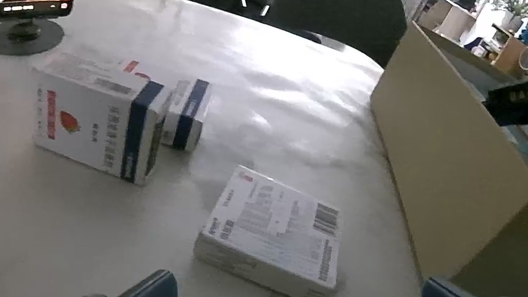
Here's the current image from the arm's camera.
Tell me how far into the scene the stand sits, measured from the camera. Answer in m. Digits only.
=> 0.268
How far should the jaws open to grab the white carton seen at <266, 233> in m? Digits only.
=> 0.075
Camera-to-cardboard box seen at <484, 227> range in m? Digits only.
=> 0.217
